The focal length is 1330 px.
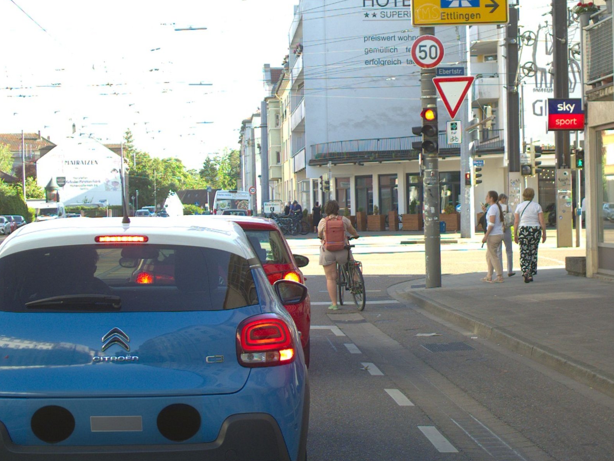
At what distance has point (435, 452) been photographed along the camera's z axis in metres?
8.45

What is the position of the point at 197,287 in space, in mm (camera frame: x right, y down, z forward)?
(-472, 244, 5732)

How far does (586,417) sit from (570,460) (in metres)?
1.39

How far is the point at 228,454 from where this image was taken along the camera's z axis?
553 centimetres

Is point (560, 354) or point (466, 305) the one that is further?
point (466, 305)

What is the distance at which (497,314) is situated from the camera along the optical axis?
55.9ft

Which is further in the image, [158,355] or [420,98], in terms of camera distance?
[420,98]

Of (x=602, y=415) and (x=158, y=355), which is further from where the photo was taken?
(x=602, y=415)

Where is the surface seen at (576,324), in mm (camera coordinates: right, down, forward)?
(3117, 1075, 15324)

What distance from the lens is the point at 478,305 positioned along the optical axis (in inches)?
731

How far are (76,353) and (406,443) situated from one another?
144 inches

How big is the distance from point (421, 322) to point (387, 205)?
50.1 meters

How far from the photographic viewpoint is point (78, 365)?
560 centimetres

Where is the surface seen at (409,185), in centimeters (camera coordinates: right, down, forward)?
(546, -235, 7045)

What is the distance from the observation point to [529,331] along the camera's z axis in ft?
48.4

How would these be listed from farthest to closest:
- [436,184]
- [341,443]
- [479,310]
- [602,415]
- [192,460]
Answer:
1. [436,184]
2. [479,310]
3. [602,415]
4. [341,443]
5. [192,460]

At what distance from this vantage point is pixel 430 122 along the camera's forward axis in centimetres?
7421

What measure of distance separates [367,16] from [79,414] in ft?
228

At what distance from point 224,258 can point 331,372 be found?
6634mm

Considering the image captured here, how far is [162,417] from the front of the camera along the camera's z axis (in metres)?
5.54

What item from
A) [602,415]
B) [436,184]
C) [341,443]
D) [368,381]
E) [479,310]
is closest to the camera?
[341,443]

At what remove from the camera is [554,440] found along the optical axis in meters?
8.82

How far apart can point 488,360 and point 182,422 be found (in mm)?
8107
